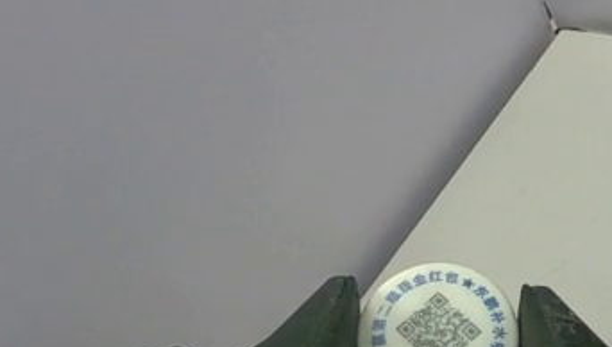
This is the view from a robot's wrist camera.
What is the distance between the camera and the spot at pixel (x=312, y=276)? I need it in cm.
80.3 cm
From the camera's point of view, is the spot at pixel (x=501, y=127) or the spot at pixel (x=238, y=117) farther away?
The spot at pixel (x=501, y=127)
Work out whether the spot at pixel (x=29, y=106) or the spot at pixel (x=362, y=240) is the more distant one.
The spot at pixel (x=362, y=240)
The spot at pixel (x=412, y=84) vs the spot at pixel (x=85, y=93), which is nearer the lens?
The spot at pixel (x=85, y=93)
